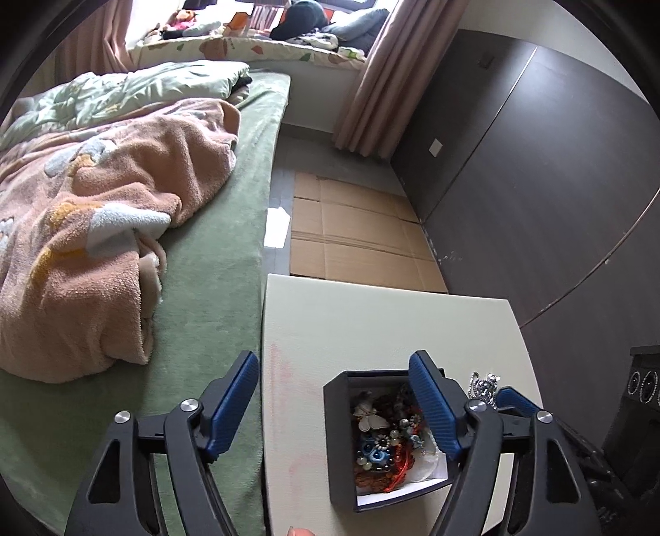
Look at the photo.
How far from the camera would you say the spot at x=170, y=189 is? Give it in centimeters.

about 26.5 cm

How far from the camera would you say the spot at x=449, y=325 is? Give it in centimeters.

about 33.2 cm

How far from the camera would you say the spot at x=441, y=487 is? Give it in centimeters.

about 14.8 cm

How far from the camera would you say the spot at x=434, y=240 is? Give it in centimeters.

about 117.5 cm

